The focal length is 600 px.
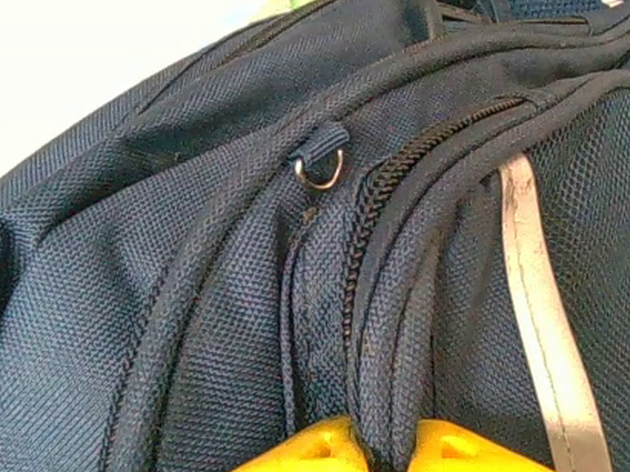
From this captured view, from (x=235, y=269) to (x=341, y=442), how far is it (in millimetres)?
35

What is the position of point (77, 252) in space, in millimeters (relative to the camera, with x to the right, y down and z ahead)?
(-40, 3, 106)

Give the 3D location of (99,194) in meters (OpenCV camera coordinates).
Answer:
(-0.040, -0.008, 0.117)

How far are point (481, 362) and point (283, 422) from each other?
3.8cm

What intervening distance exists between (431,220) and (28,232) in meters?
0.069

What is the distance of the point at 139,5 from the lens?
0.267m

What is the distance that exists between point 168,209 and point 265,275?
2.3cm

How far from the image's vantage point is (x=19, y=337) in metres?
0.103

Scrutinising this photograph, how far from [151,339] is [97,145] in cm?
4.2

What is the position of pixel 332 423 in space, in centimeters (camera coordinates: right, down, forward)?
(0.3, 2.7, 8.8)

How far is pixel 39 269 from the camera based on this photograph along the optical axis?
0.346ft

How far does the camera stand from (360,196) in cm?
10.1

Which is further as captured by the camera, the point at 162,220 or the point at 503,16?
the point at 503,16

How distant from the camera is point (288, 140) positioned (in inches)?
4.41

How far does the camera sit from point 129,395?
0.313 ft

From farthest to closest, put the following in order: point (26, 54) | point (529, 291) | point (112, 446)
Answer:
point (26, 54) → point (529, 291) → point (112, 446)

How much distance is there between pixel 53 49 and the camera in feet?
0.830

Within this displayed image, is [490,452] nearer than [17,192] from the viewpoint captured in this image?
Yes

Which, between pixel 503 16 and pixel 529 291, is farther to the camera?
pixel 503 16

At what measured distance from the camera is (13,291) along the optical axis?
0.352 feet

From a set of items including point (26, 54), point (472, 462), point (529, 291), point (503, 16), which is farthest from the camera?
point (26, 54)

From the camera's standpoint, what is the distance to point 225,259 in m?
0.104

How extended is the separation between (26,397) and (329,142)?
66 millimetres
